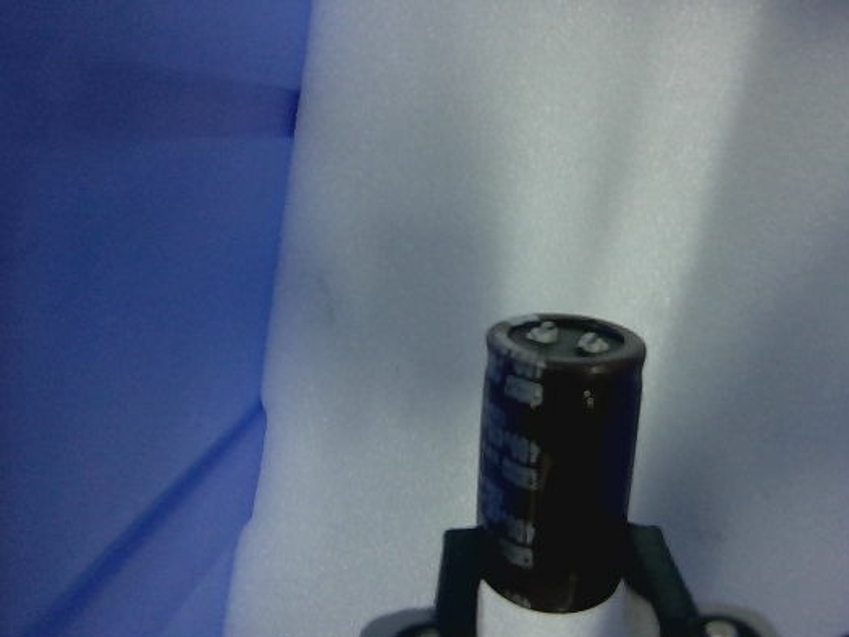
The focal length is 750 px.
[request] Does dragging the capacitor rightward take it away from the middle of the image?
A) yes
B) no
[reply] A)
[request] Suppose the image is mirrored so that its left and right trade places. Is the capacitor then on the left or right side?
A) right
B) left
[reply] B)
